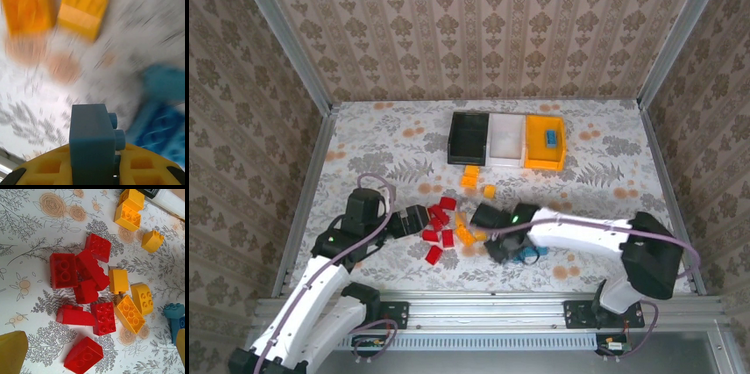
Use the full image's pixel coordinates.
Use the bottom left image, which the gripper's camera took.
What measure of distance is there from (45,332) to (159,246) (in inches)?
10.68

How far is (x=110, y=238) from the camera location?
0.280 m

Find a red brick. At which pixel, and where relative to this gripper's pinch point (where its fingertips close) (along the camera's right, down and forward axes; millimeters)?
(84, 355), offset (-17, 65, 109)

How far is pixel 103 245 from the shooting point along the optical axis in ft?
0.811

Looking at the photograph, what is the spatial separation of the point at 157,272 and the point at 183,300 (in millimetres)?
118

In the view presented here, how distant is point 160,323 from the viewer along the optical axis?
31.8 cm

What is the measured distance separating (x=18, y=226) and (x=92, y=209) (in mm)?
131

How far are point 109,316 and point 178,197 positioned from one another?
30.1cm

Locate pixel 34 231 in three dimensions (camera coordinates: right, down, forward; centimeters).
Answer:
(-8.2, -7.2, 21.7)

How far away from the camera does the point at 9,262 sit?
19.8 centimetres

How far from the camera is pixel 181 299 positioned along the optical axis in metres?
0.363

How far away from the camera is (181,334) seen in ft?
0.283

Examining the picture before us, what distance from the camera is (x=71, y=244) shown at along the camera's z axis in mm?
241

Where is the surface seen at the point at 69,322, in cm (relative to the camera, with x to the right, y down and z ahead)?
(-2.9, 5.2, 19.2)

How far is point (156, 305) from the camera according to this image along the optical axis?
0.319 metres

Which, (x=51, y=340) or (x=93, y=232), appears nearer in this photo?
(x=51, y=340)

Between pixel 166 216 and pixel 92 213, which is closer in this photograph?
pixel 92 213

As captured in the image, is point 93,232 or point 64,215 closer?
point 64,215
